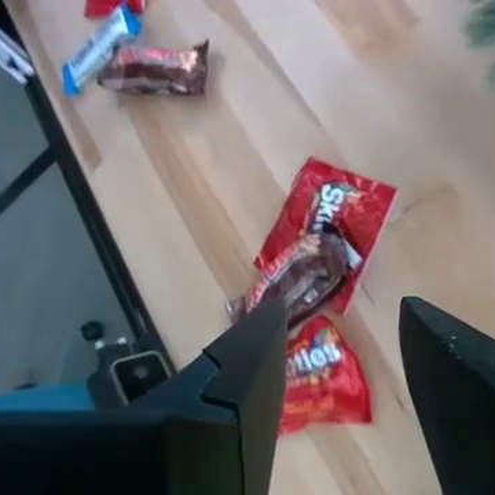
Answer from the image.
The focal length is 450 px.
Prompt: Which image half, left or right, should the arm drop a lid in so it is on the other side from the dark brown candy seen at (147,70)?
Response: Right.

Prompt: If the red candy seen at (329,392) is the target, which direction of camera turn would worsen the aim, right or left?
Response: Left.

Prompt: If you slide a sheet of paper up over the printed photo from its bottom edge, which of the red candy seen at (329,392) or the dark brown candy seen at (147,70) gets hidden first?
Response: The red candy.

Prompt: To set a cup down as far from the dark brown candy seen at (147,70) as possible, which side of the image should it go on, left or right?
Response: Right.

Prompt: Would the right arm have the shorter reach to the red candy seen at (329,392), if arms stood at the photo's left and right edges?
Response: Yes.

